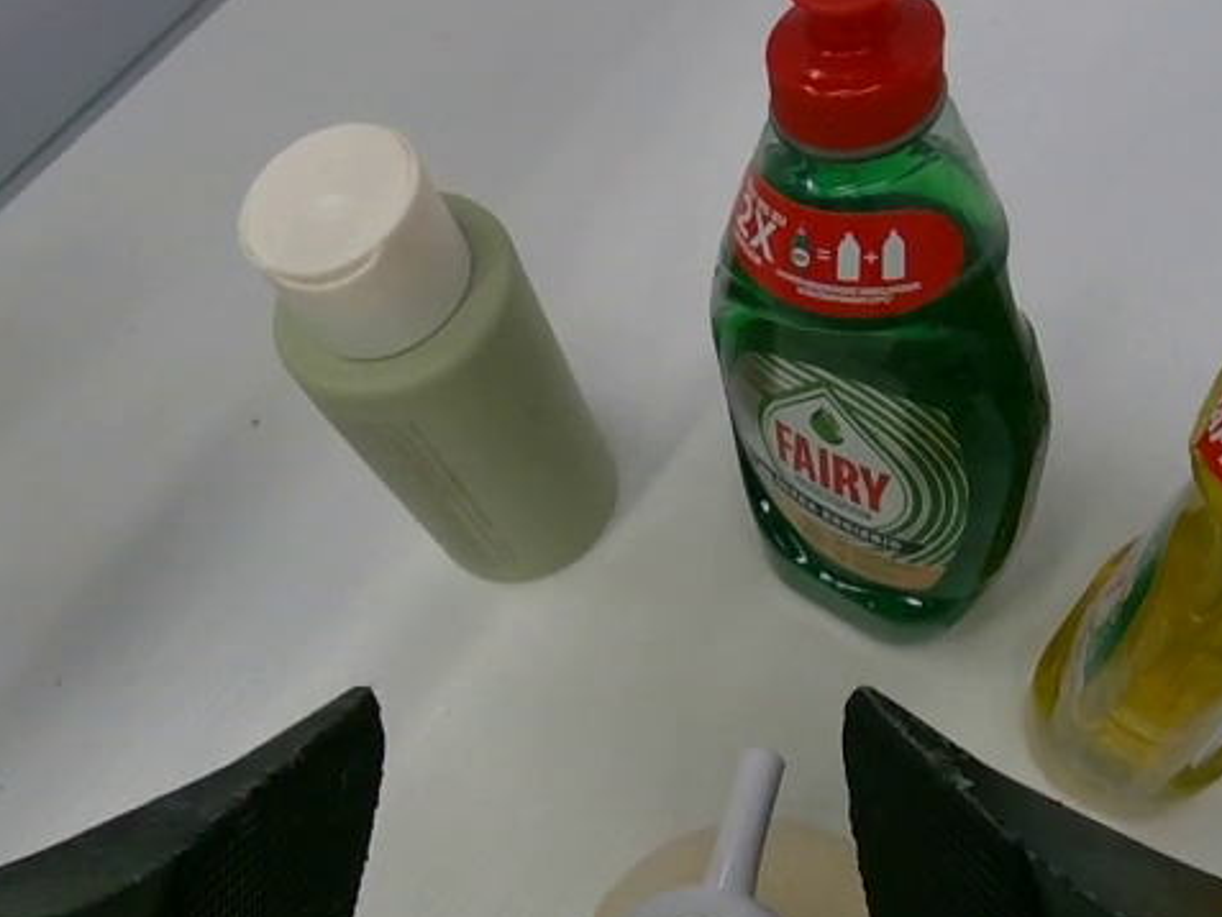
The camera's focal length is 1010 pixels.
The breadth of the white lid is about 4 cm.
